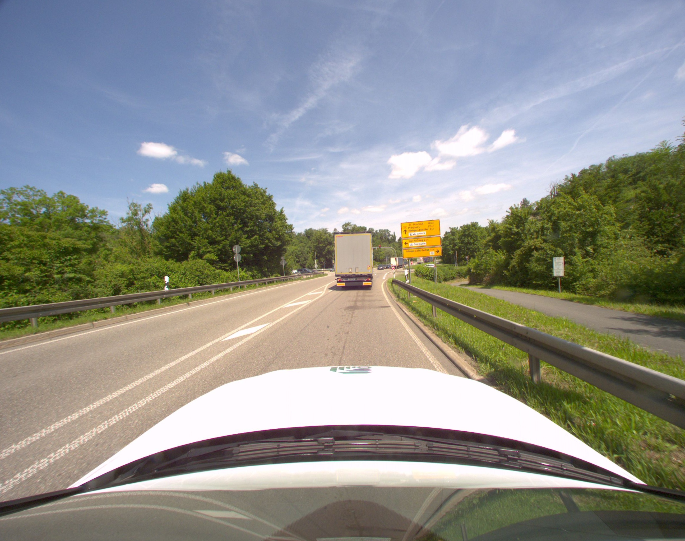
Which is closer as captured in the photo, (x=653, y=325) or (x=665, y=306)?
(x=653, y=325)

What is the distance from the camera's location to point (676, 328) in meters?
5.25

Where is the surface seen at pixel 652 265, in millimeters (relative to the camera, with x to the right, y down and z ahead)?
(11529, -148, 9671)

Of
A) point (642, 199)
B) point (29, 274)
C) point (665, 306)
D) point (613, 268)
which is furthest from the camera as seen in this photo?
point (642, 199)

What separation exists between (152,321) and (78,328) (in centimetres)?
161

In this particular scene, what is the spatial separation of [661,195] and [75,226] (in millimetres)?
61568

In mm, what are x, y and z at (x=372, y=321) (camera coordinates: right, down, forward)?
(721, 1481, 7297)

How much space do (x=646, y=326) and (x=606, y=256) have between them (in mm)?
9621

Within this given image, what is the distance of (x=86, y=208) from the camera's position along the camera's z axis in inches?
919

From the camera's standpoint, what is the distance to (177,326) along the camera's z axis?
7.07 metres

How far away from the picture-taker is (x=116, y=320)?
303 inches

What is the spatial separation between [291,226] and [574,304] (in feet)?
90.5

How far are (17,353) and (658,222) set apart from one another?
4888 centimetres

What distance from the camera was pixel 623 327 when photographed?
5557 millimetres

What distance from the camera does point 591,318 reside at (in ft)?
21.8

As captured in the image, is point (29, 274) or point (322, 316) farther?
point (29, 274)

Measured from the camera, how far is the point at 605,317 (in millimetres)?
6756

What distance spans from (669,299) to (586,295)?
137 inches

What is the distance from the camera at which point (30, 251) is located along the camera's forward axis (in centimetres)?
908

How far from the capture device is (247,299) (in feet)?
44.0

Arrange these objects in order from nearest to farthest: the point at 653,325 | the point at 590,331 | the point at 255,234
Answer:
the point at 590,331, the point at 653,325, the point at 255,234

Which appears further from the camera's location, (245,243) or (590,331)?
(245,243)

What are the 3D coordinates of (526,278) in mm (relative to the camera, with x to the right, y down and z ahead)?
(12717, 634, 18245)
